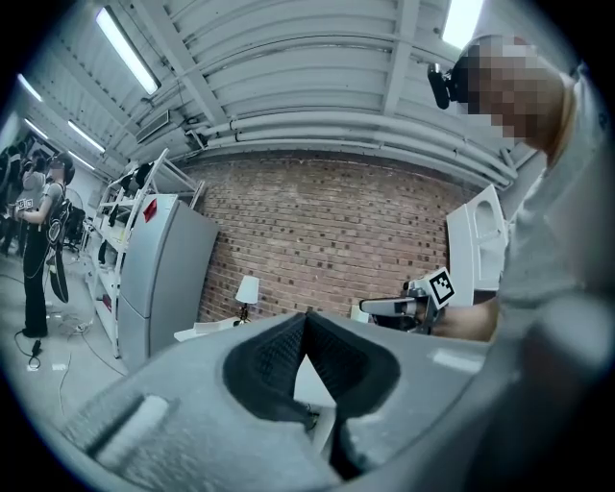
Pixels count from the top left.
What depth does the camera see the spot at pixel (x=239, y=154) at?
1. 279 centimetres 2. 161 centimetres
2

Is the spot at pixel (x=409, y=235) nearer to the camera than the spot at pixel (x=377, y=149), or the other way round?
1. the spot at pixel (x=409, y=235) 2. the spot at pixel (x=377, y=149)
1

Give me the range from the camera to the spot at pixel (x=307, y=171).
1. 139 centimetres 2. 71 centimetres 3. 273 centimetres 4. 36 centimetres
1

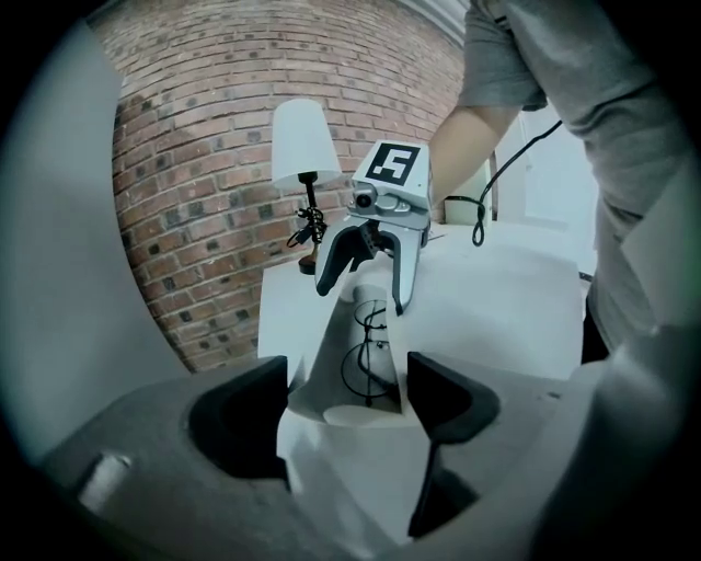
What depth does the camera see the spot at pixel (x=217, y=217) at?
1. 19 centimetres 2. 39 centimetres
2

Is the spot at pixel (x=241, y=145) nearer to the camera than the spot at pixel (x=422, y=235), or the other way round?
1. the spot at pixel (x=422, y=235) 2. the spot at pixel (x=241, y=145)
1

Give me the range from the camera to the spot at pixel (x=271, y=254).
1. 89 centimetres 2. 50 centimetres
2

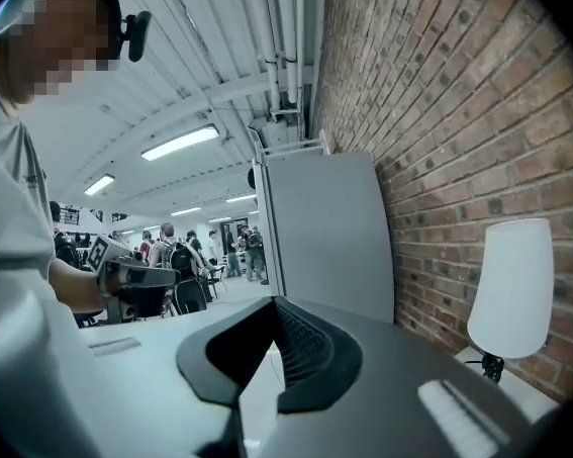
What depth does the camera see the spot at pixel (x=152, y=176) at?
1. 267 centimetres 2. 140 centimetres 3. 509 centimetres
1

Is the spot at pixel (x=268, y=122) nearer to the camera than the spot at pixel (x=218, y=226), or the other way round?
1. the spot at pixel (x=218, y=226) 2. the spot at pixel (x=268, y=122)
2

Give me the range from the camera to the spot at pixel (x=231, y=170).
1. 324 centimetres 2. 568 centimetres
1

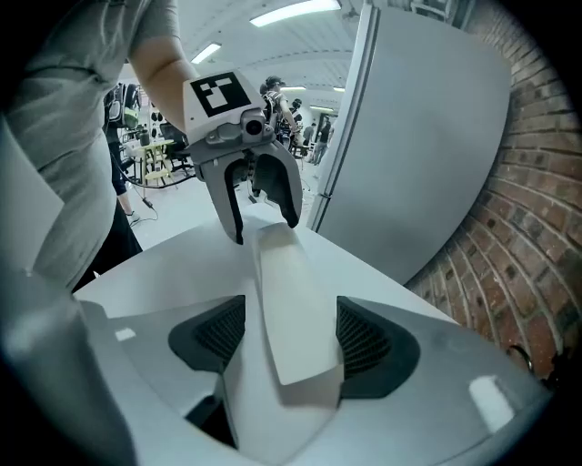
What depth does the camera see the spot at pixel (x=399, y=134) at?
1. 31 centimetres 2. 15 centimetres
1

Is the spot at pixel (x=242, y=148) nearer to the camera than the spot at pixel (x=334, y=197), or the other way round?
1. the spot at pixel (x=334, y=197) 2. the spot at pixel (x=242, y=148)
2

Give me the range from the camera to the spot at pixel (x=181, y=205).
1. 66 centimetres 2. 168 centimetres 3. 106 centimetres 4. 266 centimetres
2

